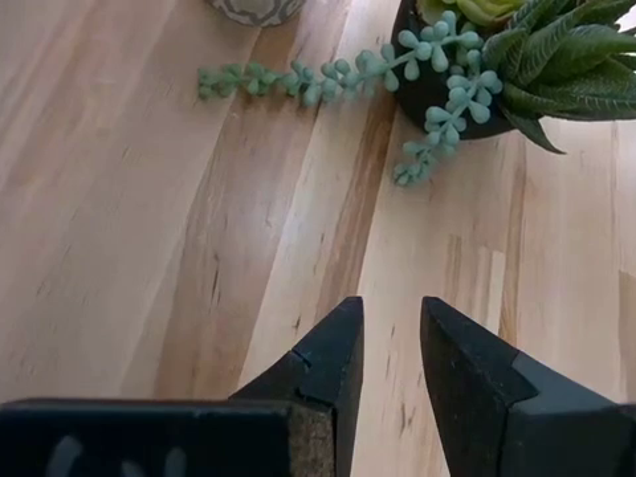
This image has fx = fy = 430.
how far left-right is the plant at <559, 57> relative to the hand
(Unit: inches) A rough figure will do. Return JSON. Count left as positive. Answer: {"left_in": -3}
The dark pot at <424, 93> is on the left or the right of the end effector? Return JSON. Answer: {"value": "right"}
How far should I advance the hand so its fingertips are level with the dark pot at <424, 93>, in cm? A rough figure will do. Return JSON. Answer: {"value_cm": 14}
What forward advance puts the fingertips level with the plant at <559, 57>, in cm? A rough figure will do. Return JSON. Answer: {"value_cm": 10}
